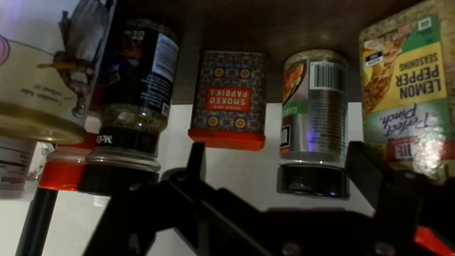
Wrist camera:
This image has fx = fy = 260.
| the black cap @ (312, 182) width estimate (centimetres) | 2.3 |
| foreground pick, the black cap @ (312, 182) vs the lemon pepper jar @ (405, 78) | lemon pepper jar |
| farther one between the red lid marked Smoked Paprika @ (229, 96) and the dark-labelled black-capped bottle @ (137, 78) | red lid marked Smoked Paprika |
